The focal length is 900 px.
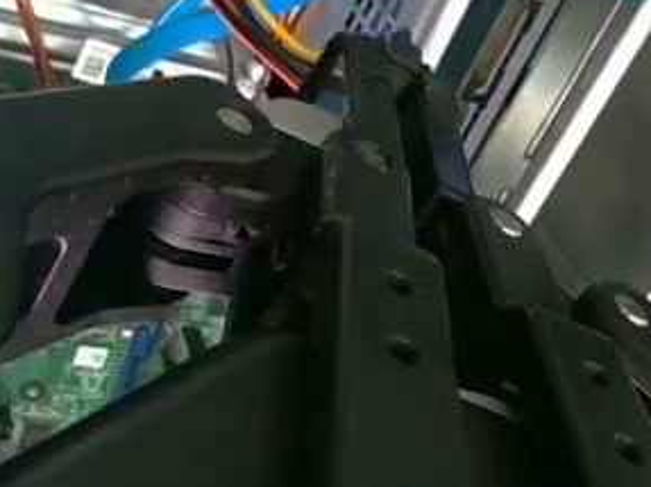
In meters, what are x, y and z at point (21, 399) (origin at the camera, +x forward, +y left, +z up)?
(0.403, 0.134, -0.068)

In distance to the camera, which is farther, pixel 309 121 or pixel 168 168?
pixel 309 121

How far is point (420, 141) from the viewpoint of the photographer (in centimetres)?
14.1

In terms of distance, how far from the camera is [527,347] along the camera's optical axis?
99mm

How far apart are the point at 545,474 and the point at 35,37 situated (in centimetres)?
23.2

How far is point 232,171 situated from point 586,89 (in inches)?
4.42

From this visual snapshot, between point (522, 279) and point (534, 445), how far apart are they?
0.098 feet

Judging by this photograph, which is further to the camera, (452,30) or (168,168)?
(452,30)

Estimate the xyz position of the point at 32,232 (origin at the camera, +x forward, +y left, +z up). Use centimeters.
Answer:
(8.6, 2.8, 0.1)

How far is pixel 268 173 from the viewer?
115 mm

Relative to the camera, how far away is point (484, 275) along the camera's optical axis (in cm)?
11.4

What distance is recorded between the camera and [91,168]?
90mm

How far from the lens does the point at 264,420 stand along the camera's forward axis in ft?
0.258

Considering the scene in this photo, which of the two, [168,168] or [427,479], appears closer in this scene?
[427,479]

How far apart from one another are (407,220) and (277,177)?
1.8 cm

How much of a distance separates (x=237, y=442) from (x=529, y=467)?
3.0 cm

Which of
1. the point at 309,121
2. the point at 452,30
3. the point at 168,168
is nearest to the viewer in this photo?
the point at 168,168

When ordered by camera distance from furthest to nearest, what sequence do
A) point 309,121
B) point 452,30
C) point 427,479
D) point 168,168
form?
point 452,30 → point 309,121 → point 168,168 → point 427,479

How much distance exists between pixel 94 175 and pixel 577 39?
0.127 meters

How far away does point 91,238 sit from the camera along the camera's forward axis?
3.90 inches

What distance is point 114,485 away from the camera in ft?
0.220

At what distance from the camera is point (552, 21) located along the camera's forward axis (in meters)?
0.181

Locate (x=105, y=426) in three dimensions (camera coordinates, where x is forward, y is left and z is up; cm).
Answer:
(7.1, 1.7, -1.4)
